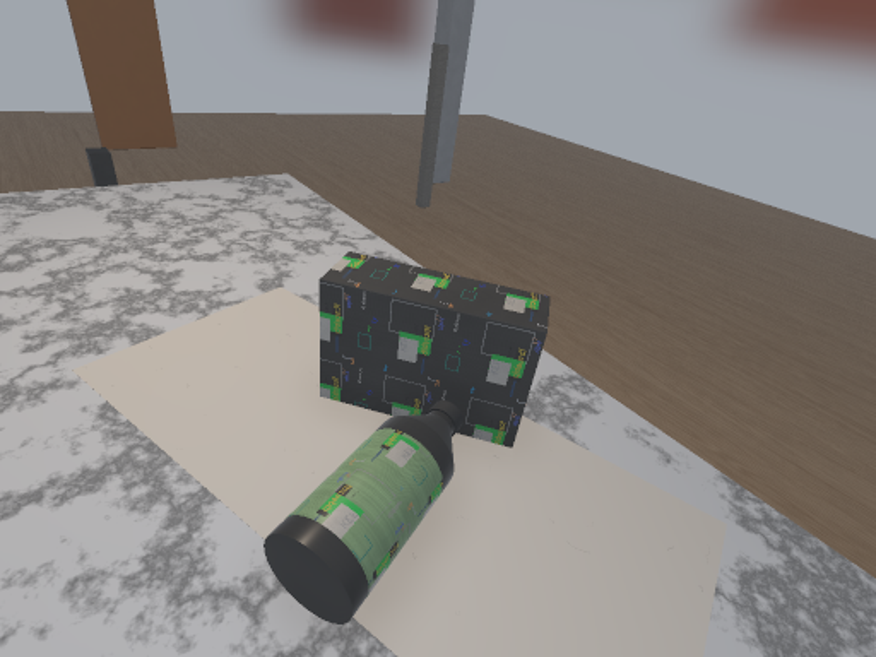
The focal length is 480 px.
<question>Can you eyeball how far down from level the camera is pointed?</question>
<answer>32°.</answer>
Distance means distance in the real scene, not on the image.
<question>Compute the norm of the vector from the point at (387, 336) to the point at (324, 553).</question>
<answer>187 millimetres.</answer>
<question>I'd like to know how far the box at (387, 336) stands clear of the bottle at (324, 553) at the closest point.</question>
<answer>12 millimetres.</answer>
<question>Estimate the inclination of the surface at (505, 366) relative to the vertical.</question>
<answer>0°.</answer>
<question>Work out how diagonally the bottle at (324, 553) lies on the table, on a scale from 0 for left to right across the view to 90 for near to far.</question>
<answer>60°.</answer>
